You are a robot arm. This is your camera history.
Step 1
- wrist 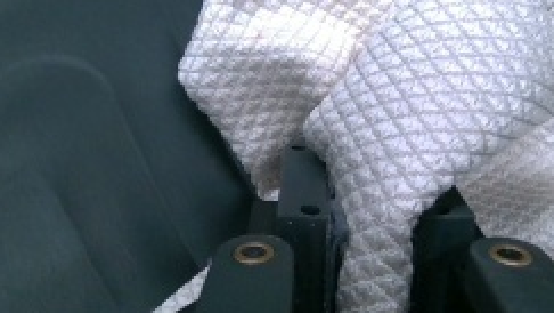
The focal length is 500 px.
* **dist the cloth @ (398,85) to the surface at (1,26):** 7.0 inches.
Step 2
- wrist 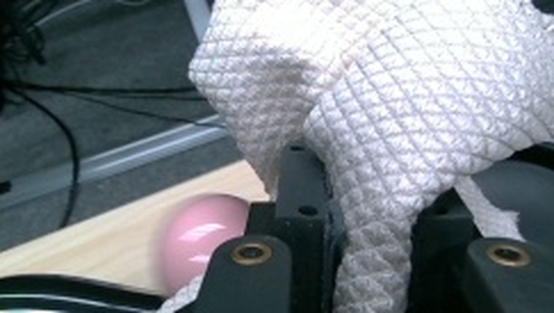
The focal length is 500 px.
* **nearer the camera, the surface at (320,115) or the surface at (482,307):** The surface at (482,307).
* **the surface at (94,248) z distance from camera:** 16.8 inches.
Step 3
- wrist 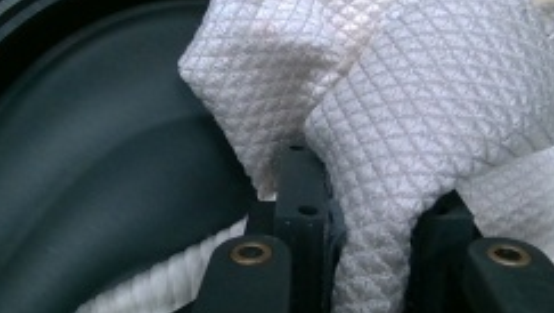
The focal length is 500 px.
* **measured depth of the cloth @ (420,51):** 3.5 inches.
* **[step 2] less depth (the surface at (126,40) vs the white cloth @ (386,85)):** The white cloth @ (386,85).
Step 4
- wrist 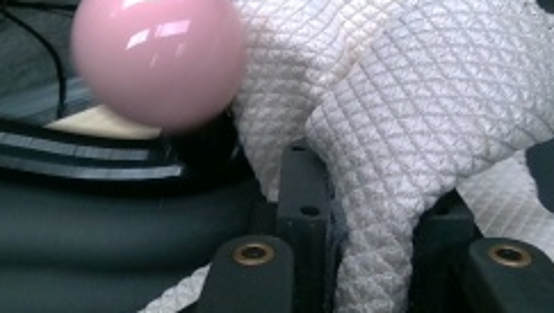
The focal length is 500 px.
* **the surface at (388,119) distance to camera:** 3.4 inches.
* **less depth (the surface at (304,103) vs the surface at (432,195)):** The surface at (432,195).
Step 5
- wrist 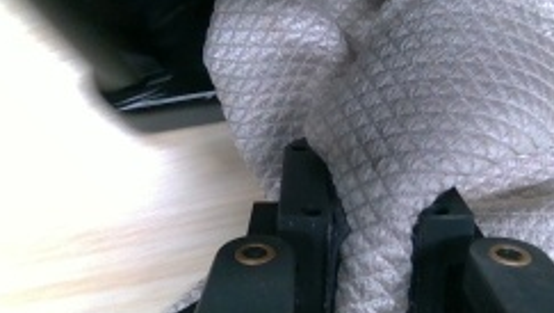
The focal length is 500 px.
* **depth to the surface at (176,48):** 4.4 inches.
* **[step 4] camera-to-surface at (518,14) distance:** 3.4 inches.
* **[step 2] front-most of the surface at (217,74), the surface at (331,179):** The surface at (331,179).
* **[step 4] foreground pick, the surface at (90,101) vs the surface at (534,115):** The surface at (534,115).
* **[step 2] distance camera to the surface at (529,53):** 3.5 inches.
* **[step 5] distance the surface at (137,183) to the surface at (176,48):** 1.3 inches.
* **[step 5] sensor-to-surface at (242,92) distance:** 3.7 inches.
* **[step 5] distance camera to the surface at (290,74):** 3.6 inches.
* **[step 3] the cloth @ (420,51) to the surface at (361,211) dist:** 1.2 inches.
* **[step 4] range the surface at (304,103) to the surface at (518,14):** 1.8 inches.
